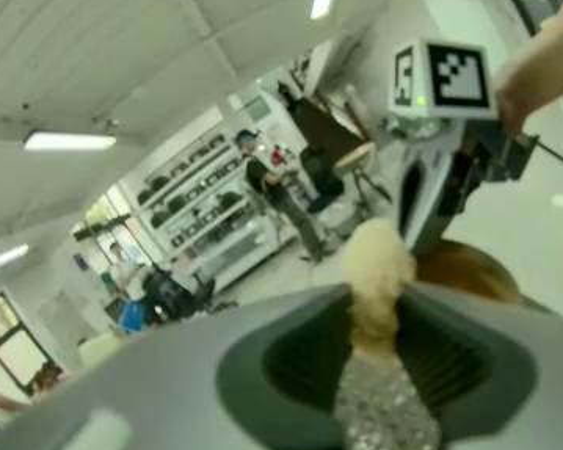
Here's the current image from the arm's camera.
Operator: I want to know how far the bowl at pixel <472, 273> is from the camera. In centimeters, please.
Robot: ~16 centimeters
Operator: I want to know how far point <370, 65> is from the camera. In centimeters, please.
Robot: ~391 centimeters
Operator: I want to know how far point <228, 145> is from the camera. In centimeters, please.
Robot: ~352 centimeters
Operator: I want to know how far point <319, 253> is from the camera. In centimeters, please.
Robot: ~258 centimeters
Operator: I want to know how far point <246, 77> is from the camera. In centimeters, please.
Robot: ~330 centimeters
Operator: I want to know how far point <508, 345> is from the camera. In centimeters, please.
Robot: ~4 centimeters
